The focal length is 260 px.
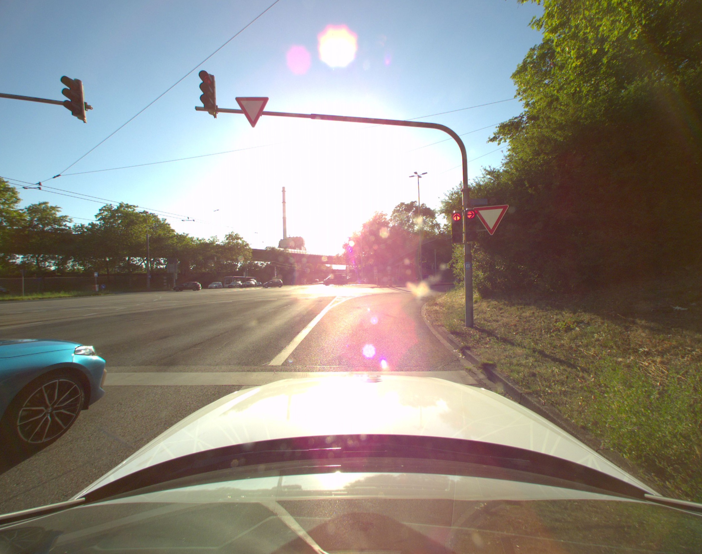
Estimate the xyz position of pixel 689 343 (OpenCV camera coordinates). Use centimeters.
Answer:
(461, 93, 363)

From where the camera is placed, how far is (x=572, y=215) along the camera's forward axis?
6.67 m

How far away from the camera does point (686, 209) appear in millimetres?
5605

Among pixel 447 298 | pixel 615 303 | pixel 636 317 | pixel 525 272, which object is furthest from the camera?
pixel 447 298

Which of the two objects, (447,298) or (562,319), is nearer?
(562,319)

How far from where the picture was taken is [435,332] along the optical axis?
706 cm

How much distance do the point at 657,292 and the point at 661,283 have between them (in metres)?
0.55

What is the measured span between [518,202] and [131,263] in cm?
6916

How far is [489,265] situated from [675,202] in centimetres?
459

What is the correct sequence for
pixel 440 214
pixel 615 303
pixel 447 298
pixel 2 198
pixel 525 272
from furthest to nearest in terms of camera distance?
pixel 2 198 → pixel 447 298 → pixel 440 214 → pixel 525 272 → pixel 615 303

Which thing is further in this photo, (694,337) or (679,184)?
(679,184)

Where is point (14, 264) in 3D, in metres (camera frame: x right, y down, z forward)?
(-62.35, -1.91, 48.00)

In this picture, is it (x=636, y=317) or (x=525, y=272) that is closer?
(x=636, y=317)

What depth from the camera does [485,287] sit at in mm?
11046

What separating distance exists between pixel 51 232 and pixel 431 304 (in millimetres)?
75687

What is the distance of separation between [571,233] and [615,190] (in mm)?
1335

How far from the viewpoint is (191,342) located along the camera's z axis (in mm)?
6402

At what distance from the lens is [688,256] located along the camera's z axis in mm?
5809

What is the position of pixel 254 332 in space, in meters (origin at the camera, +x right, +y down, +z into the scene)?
(-2.88, 1.60, 7.48)

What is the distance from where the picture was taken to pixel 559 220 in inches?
281

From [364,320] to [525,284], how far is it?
6047mm

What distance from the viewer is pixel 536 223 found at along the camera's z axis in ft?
25.3

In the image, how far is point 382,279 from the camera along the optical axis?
73.8 metres
